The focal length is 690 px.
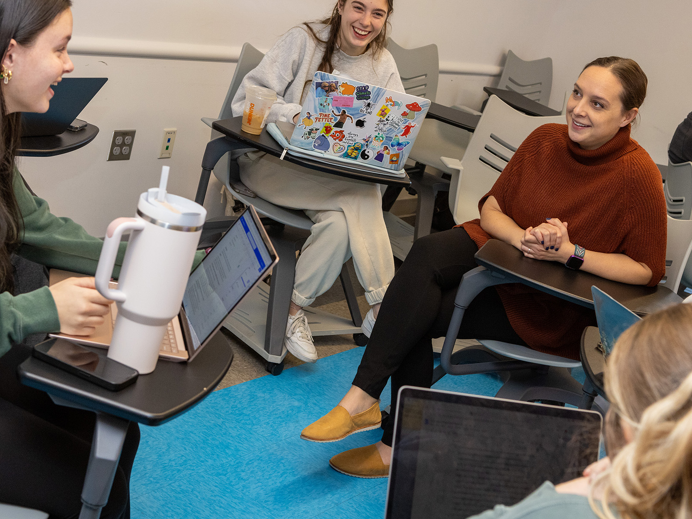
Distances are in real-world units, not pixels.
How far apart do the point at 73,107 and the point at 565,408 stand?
1.60 m

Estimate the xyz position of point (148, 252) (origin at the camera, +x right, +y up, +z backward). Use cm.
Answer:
(-24, 1, -87)

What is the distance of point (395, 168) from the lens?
7.28 ft

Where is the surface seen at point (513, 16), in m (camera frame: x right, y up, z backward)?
(1.13, 1.64, -4.67)

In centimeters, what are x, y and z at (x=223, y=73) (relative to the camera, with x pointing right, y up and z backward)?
(-54, 82, -309)

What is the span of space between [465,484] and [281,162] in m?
1.69

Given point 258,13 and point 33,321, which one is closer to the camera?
point 33,321

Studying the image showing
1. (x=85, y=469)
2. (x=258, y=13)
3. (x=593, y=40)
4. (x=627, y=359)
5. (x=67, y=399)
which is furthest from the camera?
(x=593, y=40)

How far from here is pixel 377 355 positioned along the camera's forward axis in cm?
198

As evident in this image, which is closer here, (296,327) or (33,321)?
(33,321)

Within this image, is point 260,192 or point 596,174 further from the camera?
point 260,192

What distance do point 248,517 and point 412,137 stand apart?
47.2 inches

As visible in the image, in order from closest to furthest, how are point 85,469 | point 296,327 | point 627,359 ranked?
point 627,359 → point 85,469 → point 296,327

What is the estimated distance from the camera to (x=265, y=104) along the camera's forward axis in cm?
227

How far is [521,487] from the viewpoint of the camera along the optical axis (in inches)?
35.8

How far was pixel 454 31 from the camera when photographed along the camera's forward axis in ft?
13.9

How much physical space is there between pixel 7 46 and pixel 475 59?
3.83 meters

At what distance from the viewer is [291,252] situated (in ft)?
8.22

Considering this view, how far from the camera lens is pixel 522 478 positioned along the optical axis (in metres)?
0.91

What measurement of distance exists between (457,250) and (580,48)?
354 centimetres

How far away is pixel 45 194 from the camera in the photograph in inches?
106

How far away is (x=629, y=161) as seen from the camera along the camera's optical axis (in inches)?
78.1

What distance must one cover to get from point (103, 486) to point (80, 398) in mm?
142
